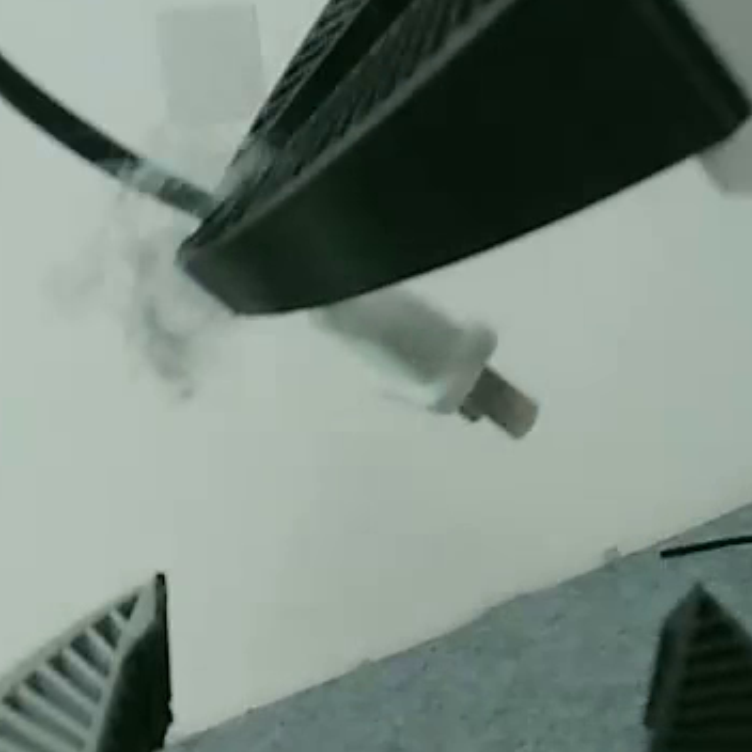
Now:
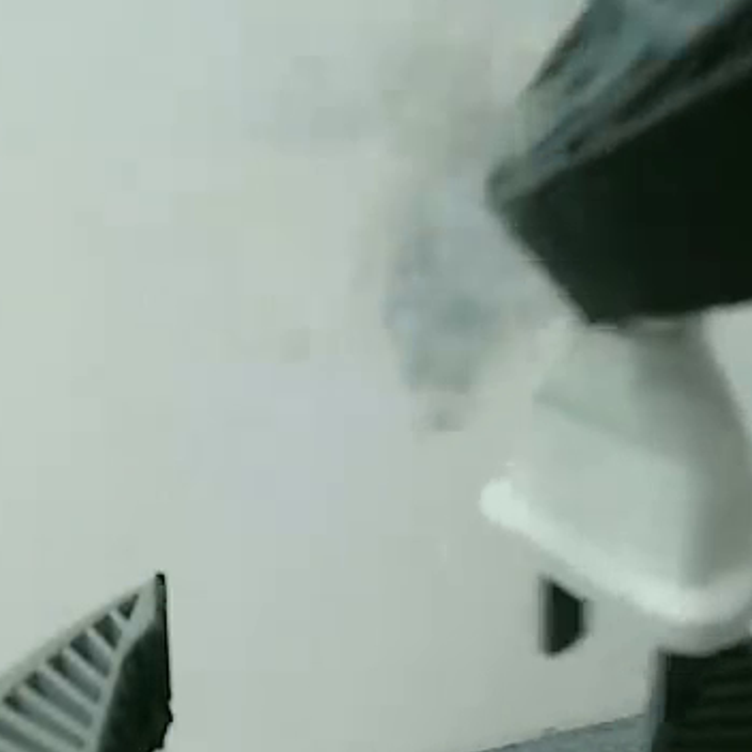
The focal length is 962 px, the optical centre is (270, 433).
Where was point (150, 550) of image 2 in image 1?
out of view
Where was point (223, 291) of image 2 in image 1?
[26, 253]
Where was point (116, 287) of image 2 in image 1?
out of view
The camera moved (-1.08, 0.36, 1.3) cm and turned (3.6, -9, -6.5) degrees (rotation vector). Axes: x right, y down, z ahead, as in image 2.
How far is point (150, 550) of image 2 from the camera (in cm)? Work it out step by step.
Match in image 1: out of view, so can't triangulate
Depth ~ 49.9 cm
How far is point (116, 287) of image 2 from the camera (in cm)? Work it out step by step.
Match in image 1: out of view, so can't triangulate
Depth ~ 46.3 cm
